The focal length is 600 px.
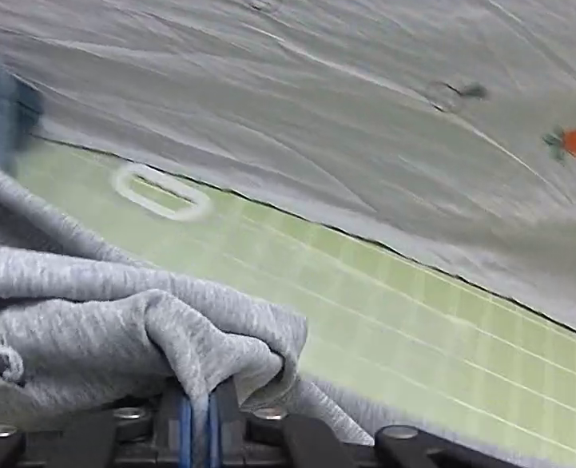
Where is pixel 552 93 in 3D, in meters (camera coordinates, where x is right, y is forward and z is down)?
(0.244, 0.497, -0.126)

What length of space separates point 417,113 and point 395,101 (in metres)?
0.023

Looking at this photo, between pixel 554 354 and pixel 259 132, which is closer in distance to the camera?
pixel 554 354

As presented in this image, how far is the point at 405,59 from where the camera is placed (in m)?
0.518

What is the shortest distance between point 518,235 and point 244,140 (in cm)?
29.4

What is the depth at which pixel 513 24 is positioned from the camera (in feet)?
1.559

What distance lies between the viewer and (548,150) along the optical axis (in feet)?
1.721

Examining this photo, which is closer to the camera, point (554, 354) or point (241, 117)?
point (554, 354)

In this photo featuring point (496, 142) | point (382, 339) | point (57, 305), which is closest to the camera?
point (57, 305)

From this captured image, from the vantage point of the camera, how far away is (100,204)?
503mm

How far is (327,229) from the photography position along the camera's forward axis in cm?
55.4

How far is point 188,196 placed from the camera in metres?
0.539

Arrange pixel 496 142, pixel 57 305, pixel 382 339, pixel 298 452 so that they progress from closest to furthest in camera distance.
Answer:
pixel 298 452 → pixel 57 305 → pixel 382 339 → pixel 496 142

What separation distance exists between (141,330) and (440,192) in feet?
1.599

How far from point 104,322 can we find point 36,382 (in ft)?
0.080

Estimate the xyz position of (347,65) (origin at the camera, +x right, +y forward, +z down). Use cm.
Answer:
(5.7, 53.2, -15.4)

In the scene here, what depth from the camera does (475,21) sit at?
0.484 meters

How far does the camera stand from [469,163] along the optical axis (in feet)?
1.822

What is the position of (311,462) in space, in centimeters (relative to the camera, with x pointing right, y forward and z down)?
(0.4, 8.7, 3.5)

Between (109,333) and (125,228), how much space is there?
37.2cm

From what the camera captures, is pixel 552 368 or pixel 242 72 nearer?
pixel 552 368

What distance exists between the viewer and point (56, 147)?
1.807ft

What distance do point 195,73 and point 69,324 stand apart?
463mm
